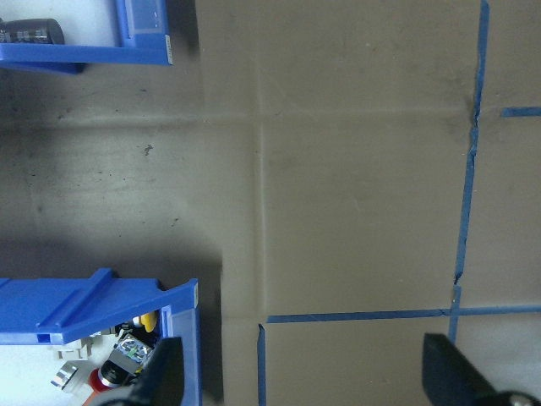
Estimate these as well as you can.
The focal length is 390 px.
The estimated distance from the button box at (x=84, y=313) to the spot at pixel (x=278, y=17) is 0.343 metres.
The distance of the spot at pixel (x=466, y=120) from the spot at pixel (x=314, y=43) is about 0.184 metres.
Seen from the camera, the button box at (x=84, y=313) lies at a depth of 0.366 metres.
The Euclidean distance from the spot at pixel (x=135, y=273) to the spot at pixel (x=242, y=21) measures 0.301 metres.
The spot at pixel (x=314, y=43) appears at a camera distance of 0.400 metres.
The estimated depth of the spot at pixel (x=466, y=120) from the camera is 0.425 metres.
Measured from the camera, the spot at pixel (x=135, y=273) is 0.454 metres away.
From the camera's viewpoint, the closer of the spot at pixel (x=278, y=17) and the spot at pixel (x=521, y=271) is the spot at pixel (x=278, y=17).
